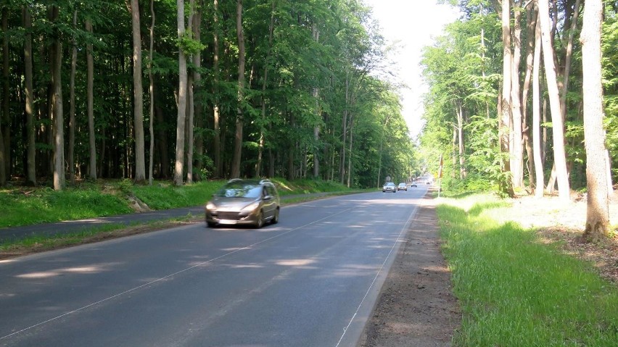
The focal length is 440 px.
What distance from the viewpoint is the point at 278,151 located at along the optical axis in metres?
41.5

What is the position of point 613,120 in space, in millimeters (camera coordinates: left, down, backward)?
(-16221, -2823, -23391)

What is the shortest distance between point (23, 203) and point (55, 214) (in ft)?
3.45

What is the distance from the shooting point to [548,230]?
495 inches

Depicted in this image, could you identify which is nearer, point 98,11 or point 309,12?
point 98,11

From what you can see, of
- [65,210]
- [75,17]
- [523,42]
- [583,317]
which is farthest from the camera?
[523,42]

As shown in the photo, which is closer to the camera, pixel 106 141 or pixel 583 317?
pixel 583 317

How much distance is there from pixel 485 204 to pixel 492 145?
5.70 metres

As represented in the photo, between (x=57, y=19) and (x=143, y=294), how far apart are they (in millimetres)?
16139

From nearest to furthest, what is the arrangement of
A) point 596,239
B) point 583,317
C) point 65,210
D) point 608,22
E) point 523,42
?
point 583,317
point 596,239
point 65,210
point 608,22
point 523,42

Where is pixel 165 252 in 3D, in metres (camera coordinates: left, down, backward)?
(3.15, 1.74, -9.66)

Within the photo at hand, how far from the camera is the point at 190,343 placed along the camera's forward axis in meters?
4.50

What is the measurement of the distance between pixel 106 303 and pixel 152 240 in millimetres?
5863

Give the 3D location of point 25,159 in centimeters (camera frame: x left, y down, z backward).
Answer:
(2176, -106, -3362)

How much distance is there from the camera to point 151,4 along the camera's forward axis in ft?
79.7

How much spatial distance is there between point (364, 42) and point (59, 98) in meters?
37.3

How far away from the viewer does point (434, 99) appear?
1795 inches

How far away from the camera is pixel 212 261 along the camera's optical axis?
872 centimetres

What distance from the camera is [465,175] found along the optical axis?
1800 inches

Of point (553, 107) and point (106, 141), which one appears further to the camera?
point (106, 141)

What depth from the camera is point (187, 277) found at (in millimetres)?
7340

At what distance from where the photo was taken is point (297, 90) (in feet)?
116

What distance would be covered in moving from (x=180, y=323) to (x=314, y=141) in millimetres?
35830
